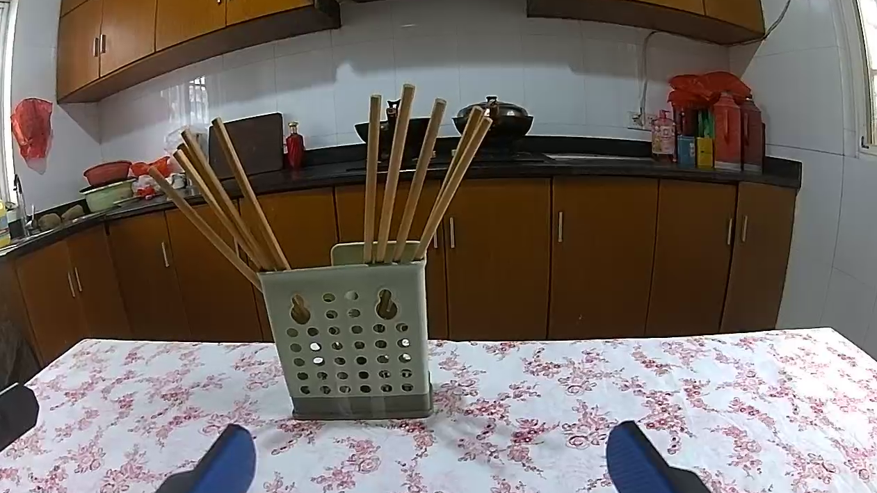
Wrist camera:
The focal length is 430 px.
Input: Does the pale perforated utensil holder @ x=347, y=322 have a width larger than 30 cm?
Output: no
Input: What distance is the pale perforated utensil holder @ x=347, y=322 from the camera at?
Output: 33.3 cm
